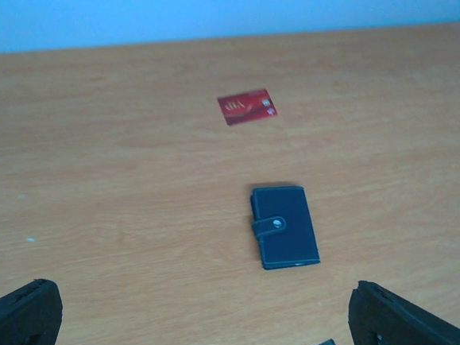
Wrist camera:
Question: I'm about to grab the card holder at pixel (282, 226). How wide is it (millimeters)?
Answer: 80 mm.

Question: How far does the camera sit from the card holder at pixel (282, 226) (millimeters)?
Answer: 400 mm.

